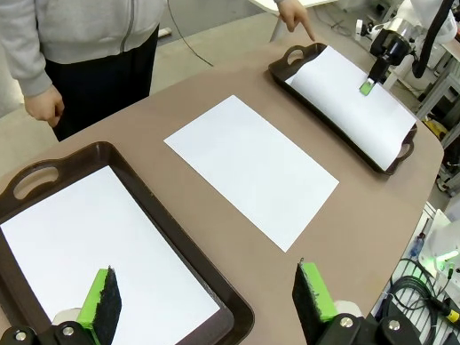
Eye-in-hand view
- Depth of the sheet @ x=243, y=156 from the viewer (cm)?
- Around 60.5 centimeters
